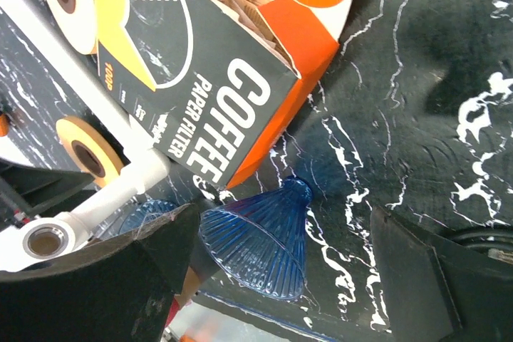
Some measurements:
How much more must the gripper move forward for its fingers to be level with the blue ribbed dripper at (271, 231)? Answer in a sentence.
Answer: Looking down the gripper's axis, the fingertips are behind the blue ribbed dripper at (271, 231) by 1.8cm.
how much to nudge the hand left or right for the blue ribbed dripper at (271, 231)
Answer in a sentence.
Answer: The left/right gap between the gripper fingers and the blue ribbed dripper at (271, 231) measures 0.9cm left.
